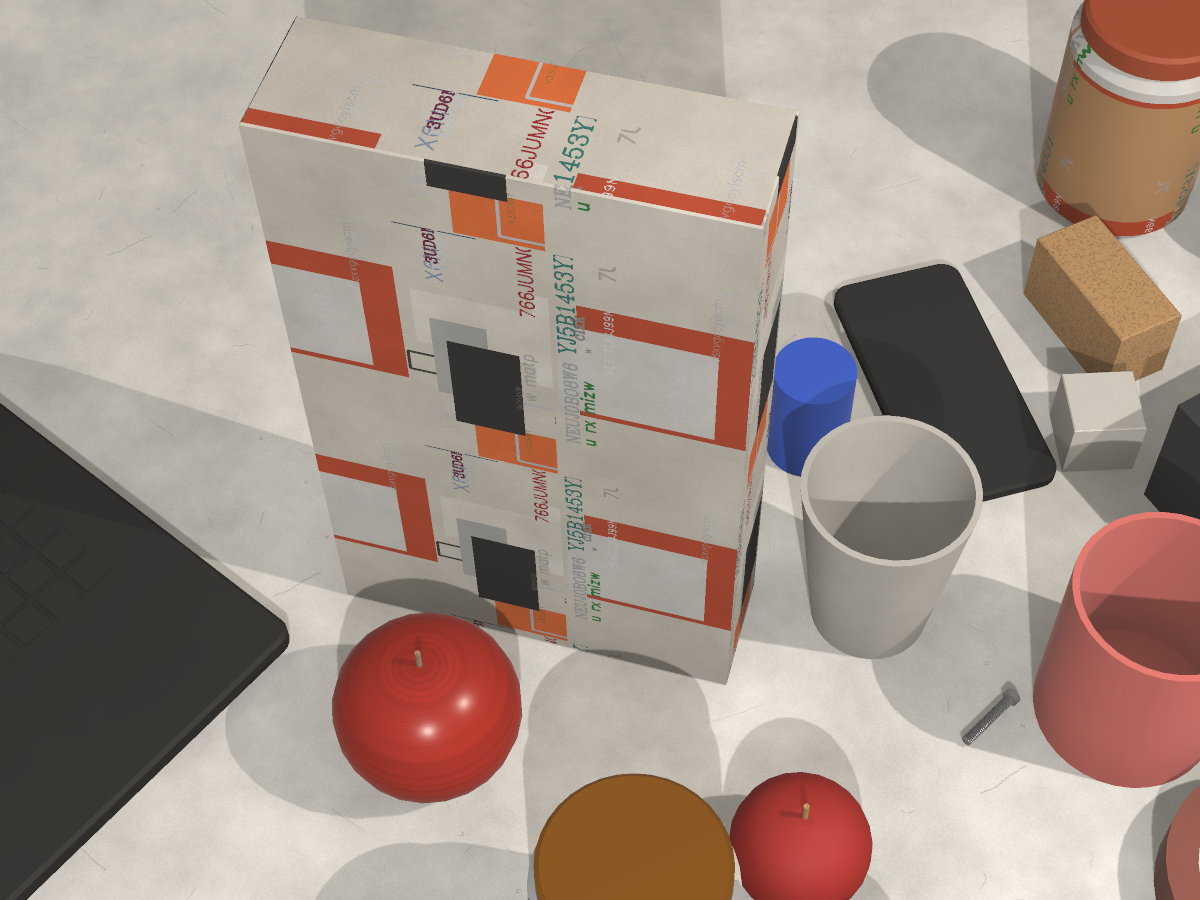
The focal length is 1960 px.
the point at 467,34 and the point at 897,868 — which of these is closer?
the point at 897,868

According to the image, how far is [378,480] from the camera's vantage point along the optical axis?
0.851m

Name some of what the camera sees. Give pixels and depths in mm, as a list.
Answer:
- box [529, 333]: 735 mm
- bolt [992, 715]: 896 mm

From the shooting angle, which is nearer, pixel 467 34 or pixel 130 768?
pixel 130 768

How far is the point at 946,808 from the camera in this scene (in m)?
0.877

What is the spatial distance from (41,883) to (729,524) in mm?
342

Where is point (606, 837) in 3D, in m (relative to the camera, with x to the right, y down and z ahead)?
(0.002, 0.149, 0.755)

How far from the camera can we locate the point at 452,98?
689 millimetres

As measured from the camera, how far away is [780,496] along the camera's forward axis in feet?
3.197

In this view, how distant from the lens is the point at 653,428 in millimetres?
763

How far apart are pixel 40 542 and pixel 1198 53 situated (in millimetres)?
613

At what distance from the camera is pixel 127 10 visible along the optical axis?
118.3 centimetres

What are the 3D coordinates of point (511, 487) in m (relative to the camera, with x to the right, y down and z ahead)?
(-0.037, 0.016, 0.826)

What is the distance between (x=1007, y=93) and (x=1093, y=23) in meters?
0.155

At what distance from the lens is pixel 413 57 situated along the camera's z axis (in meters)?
0.701

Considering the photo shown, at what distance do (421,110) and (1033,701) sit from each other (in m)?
0.416

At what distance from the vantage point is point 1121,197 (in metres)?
1.037
